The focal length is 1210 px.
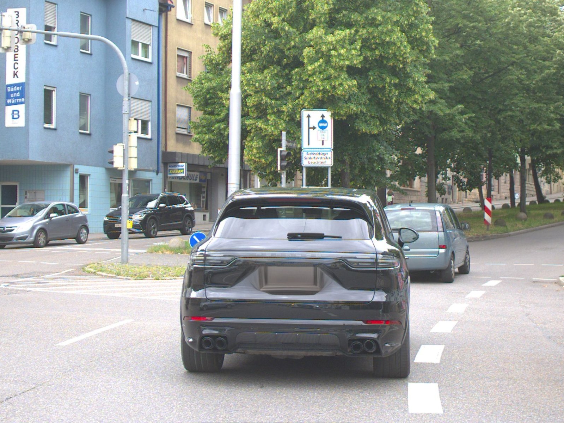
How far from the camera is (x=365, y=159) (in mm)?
36709

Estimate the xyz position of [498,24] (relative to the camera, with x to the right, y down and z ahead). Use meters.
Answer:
(7.34, -6.32, 41.16)

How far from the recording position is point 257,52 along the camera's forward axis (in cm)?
3711

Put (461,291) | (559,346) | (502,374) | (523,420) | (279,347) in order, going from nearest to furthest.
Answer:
(523,420)
(279,347)
(502,374)
(559,346)
(461,291)

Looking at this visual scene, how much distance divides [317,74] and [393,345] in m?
25.7

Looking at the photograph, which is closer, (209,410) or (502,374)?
(209,410)

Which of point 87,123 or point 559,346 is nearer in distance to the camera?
point 559,346

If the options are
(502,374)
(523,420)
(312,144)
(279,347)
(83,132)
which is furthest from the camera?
(83,132)

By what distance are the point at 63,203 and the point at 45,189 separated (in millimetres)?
9903

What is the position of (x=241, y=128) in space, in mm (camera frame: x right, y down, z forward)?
(-1230, -2506, 36718)

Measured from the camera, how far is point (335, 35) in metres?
34.2

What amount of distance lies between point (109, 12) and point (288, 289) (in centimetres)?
4219

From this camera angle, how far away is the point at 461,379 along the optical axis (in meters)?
10.8

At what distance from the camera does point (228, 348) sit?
1001 cm

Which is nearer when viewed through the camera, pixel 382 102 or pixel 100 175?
pixel 382 102

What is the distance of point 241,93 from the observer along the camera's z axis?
3664cm

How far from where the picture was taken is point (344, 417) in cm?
884

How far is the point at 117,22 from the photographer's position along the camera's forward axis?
166 ft

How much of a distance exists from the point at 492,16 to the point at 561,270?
1492 centimetres

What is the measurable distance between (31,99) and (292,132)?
15257 mm

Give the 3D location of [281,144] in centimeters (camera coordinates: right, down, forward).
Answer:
(-1, -192, 3504)

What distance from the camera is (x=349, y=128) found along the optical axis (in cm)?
3599

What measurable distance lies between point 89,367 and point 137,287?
11.7 meters
